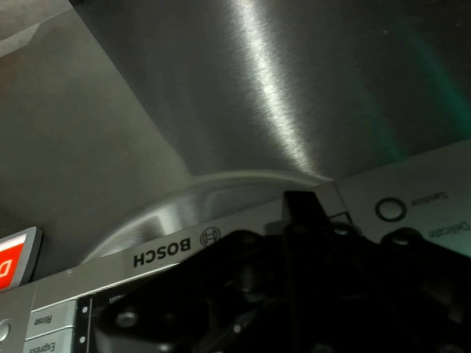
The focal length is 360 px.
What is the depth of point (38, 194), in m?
0.308
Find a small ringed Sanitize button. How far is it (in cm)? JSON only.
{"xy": [391, 210], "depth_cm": 16.5}
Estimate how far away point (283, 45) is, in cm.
32.6
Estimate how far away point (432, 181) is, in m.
0.167
